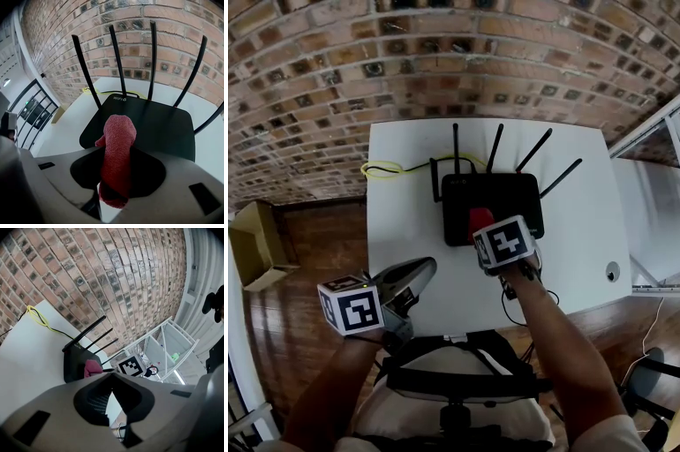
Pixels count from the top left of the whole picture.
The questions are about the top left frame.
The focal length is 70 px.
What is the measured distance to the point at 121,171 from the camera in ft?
0.21

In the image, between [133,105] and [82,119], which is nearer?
[133,105]

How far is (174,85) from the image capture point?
24.9cm

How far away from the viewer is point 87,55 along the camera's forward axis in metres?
0.35

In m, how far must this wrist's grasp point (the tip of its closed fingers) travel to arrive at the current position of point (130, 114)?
0.08

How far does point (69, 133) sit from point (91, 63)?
1.461ft

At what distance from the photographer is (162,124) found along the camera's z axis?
0.12 meters

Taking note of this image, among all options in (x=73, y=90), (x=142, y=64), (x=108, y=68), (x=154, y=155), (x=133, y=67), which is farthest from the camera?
(x=73, y=90)

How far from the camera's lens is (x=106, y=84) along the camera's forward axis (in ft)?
1.17

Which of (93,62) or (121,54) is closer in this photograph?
(121,54)

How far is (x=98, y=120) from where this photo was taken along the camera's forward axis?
161mm

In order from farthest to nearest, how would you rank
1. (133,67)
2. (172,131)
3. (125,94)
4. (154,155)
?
(133,67) → (125,94) → (172,131) → (154,155)

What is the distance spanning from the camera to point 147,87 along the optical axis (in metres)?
0.29

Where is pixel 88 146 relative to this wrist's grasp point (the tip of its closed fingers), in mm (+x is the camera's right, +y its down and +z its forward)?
(-54, 18, 19)

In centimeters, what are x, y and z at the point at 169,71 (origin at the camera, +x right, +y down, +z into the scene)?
(27.0, -19.6, 22.0)

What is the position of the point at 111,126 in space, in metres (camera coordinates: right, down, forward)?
(-0.001, 0.022, 0.096)

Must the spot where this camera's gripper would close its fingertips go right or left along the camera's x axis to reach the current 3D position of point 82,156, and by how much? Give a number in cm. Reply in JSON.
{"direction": "left", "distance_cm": 3.7}

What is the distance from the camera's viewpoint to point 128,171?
6.7 cm

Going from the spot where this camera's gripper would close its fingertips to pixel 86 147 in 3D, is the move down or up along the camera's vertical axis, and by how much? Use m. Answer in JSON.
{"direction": "down", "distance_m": 0.020}

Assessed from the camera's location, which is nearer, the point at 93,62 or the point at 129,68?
the point at 129,68

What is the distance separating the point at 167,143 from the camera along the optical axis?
94 millimetres

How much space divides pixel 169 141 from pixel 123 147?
0.10 m

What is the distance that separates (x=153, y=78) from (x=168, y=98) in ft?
0.56

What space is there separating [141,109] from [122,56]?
311 millimetres

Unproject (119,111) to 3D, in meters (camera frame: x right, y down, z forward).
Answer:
(0.018, -0.003, 0.167)

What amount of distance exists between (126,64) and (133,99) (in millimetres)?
251

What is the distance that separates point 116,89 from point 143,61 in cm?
19.7
